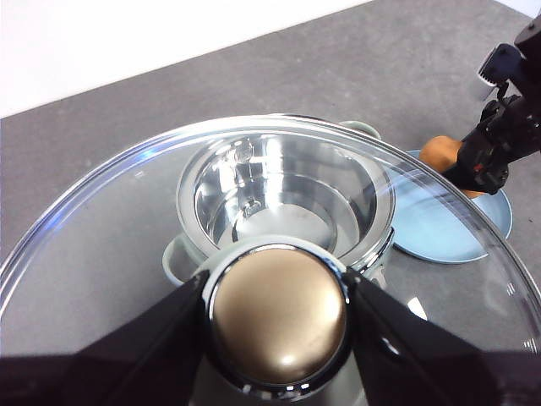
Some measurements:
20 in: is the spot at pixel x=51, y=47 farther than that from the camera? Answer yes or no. Yes
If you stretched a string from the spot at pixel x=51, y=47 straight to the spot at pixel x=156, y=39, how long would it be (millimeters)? 191 mm
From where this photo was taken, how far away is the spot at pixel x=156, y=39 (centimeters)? 77.9 cm
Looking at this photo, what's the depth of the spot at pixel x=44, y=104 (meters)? 0.750 m
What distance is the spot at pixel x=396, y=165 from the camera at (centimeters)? 19.4 cm
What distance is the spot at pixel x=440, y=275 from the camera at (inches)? 19.8 in
